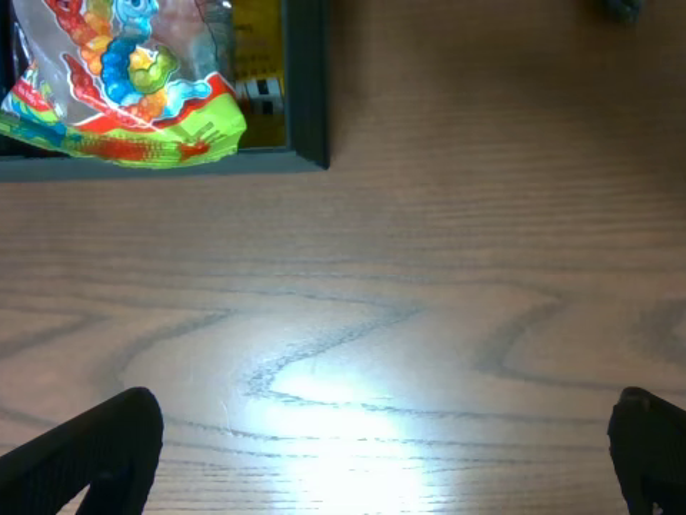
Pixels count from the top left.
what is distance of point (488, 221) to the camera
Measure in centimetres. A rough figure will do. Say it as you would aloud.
twenty-six centimetres
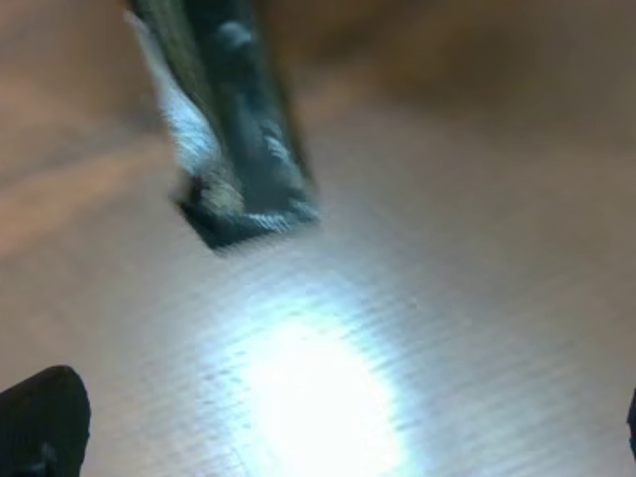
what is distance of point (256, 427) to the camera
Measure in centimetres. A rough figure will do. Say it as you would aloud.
seventeen centimetres
